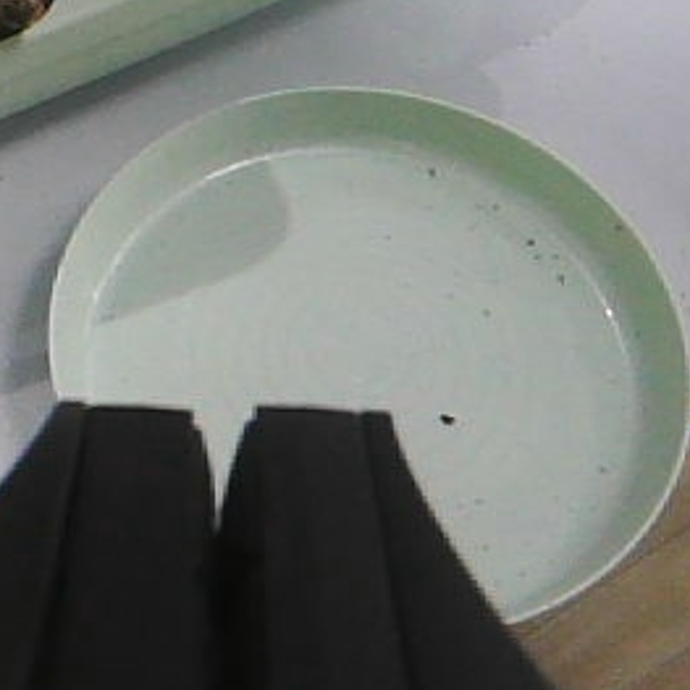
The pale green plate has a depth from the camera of 401 mm.
